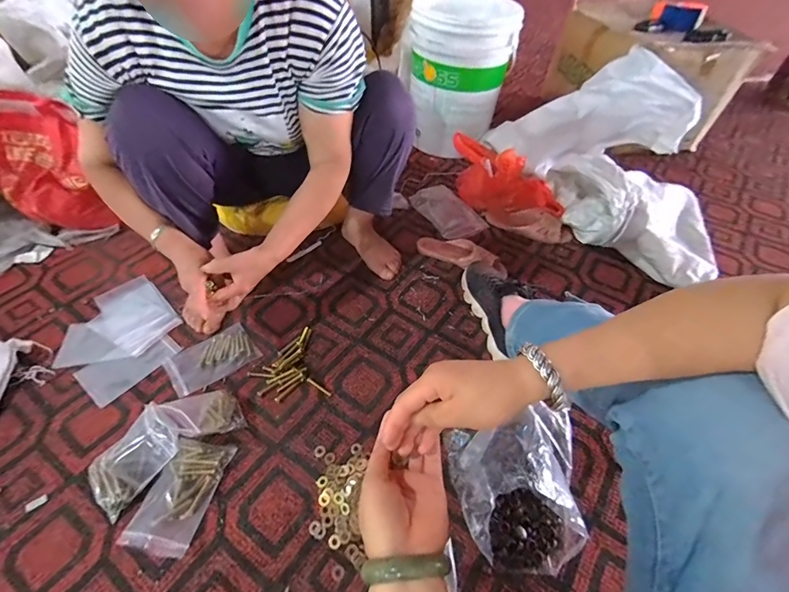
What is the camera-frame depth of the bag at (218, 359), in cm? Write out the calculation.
Opposite edges: (170, 381), (251, 340)
True size across the line of sight: about 16.9 cm
Size in the image = sqrt((251 - 170)^2 + (381 - 340)^2) = 91 px
Focal length: about 380 px
Distance = focal length * true size / size in the image = 380 * 16.9 / 91 = 70.6 cm
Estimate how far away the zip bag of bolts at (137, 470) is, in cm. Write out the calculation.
Opposite edges: (173, 424), (100, 508)
True size across the line of sight: about 16.1 cm
Size in the image = sqrt((173 - 100)^2 + (508 - 424)^2) = 111 px
Distance = focal length * true size / size in the image = 380 * 16.1 / 111 = 55.1 cm
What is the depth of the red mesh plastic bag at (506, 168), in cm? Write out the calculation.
Opposite edges: (458, 176), (564, 211)
True size across the line of sight: about 30.0 cm
Size in the image = sqrt((564 - 458)^2 + (211 - 176)^2) = 112 px
Distance = focal length * true size / size in the image = 380 * 30.0 / 112 = 101.8 cm
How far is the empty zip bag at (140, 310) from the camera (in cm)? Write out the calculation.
Opposite edges: (92, 329), (153, 283)
True size across the line of sight: about 15.5 cm
Size in the image = sqrt((153 - 92)^2 + (329 - 283)^2) = 76 px
Distance = focal length * true size / size in the image = 380 * 15.5 / 76 = 77.5 cm
